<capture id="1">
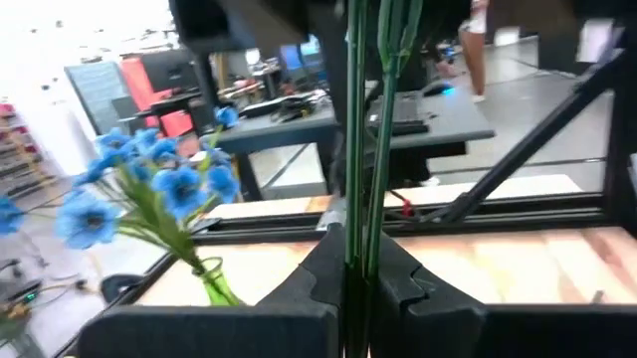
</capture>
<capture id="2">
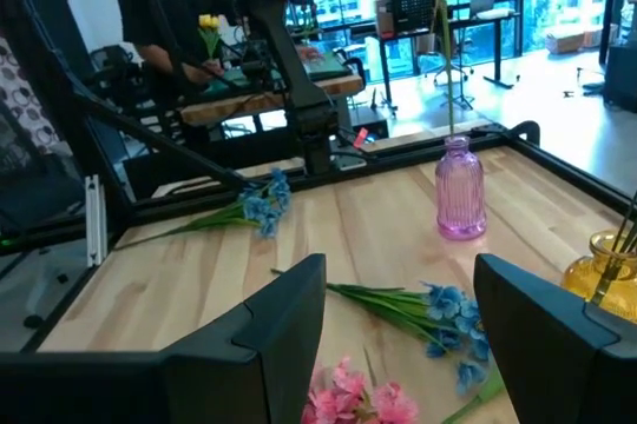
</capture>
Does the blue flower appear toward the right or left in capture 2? Right
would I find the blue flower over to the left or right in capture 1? Left
